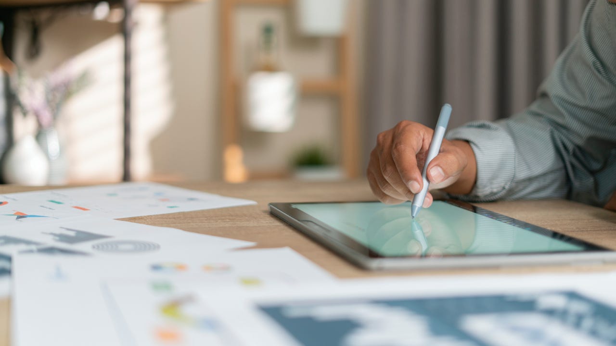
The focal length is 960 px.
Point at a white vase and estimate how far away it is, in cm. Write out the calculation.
Position in the image: (54, 155)
Edge pixels: (46, 127), (61, 184)
Apparent size = sqrt((61 - 46)^2 + (184 - 127)^2) = 59 px
Actual size ≈ 14.4 cm
Depth = focal length * actual size / apparent size = 960 * 14.4 / 59 = 234.3 cm
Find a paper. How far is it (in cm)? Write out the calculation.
Position in the image: (132, 290)
Edge pixels: (14, 310), (327, 273)
Apparent size = sqrt((327 - 14)^2 + (310 - 273)^2) = 315 px
Actual size ≈ 24.1 cm
Depth = focal length * actual size / apparent size = 960 * 24.1 / 315 = 73.4 cm
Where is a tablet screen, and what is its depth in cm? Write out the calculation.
Position in the image: (437, 230)
Edge pixels: (294, 205), (594, 247)
Apparent size = sqrt((594 - 294)^2 + (247 - 205)^2) = 303 px
Actual size ≈ 29.2 cm
Depth = focal length * actual size / apparent size = 960 * 29.2 / 303 = 92.5 cm
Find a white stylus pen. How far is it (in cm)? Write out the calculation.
Position in the image: (430, 156)
Edge pixels: (413, 218), (448, 103)
Apparent size = sqrt((448 - 413)^2 + (218 - 103)^2) = 120 px
Actual size ≈ 13.2 cm
Depth = focal length * actual size / apparent size = 960 * 13.2 / 120 = 105.6 cm
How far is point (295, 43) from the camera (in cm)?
302.2
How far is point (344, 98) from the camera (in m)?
2.96
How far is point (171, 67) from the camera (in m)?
2.88
